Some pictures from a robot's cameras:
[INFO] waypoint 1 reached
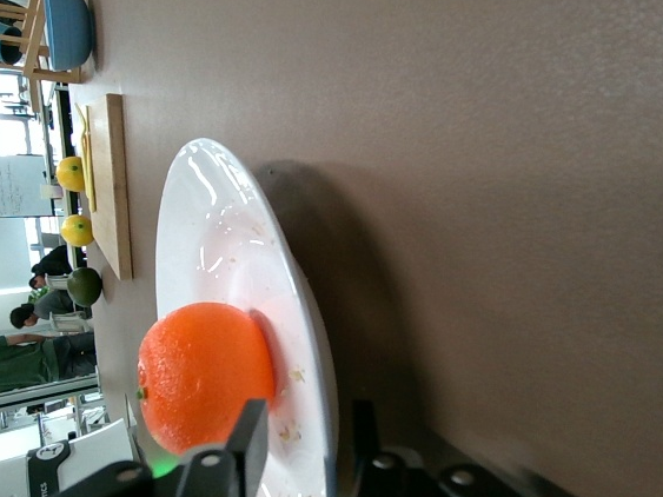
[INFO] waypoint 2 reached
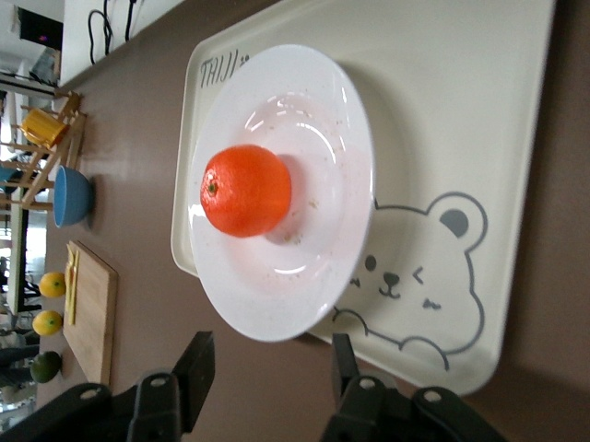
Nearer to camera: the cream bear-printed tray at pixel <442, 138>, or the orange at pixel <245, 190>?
cream bear-printed tray
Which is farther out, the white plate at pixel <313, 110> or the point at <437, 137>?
white plate at pixel <313, 110>
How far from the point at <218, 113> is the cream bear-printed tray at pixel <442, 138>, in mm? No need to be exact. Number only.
220
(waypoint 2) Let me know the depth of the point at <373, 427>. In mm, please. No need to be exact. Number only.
88
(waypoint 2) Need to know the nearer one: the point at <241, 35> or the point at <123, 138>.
point at <241, 35>
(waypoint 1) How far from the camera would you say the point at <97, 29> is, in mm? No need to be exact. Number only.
694
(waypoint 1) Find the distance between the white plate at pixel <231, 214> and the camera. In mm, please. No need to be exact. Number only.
241
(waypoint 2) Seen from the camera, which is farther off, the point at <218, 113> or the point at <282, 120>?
point at <218, 113>
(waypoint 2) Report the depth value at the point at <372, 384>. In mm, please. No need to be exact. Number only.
114
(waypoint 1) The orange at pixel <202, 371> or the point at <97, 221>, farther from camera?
point at <97, 221>
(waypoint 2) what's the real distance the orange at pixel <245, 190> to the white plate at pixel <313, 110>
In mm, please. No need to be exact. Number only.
78
